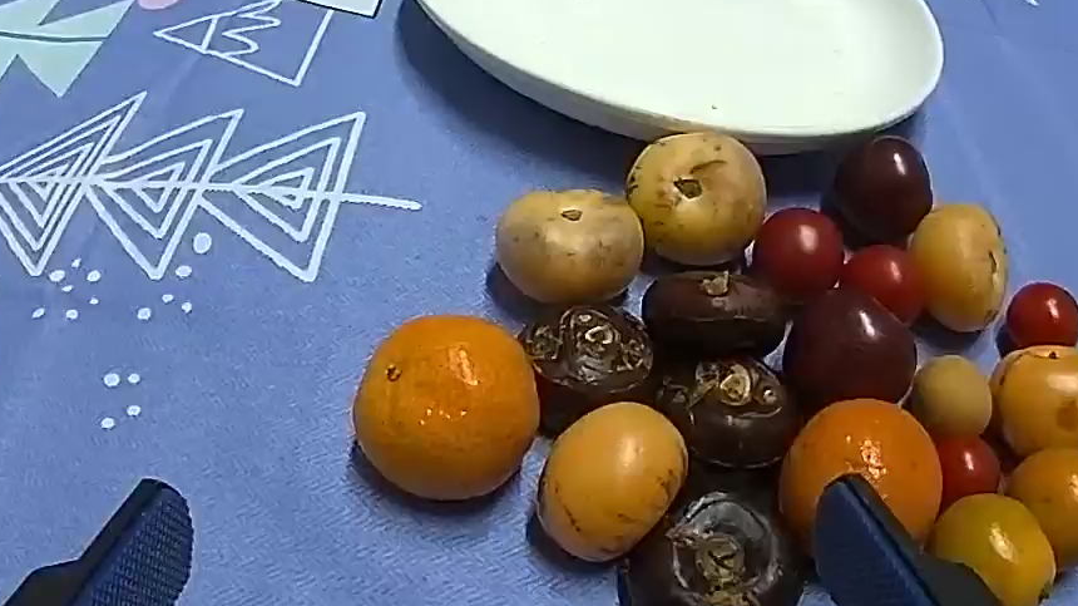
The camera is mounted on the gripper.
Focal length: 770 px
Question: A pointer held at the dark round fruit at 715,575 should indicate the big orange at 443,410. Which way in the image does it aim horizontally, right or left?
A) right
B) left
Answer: B) left

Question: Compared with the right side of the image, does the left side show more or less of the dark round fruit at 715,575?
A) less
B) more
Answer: A) less

